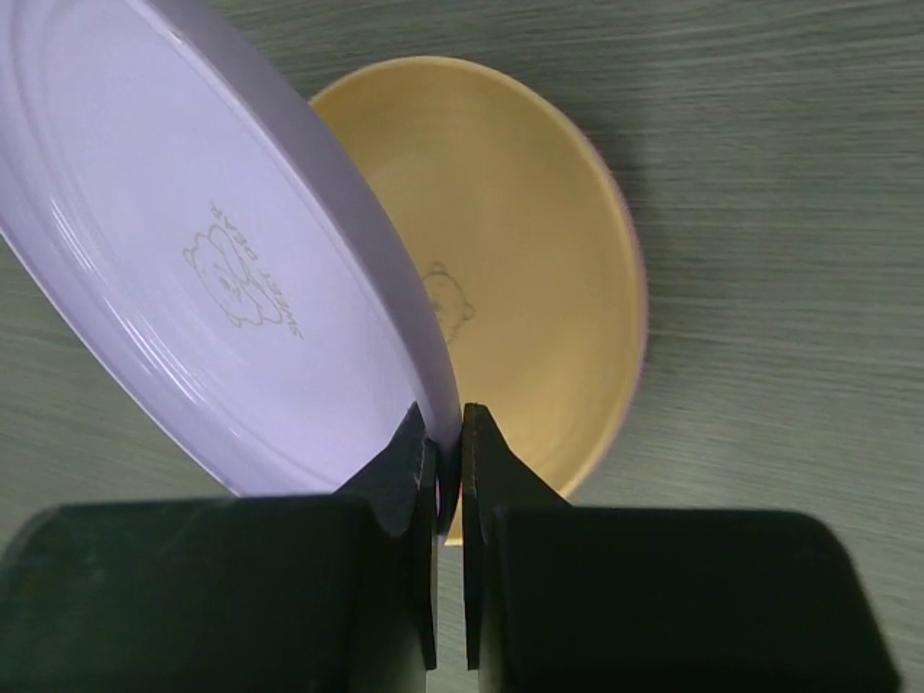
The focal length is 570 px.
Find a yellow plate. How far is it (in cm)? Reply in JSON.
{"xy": [508, 212], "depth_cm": 23.4}
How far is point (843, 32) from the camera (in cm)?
19.0
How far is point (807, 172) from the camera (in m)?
0.20
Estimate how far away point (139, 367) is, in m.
0.22
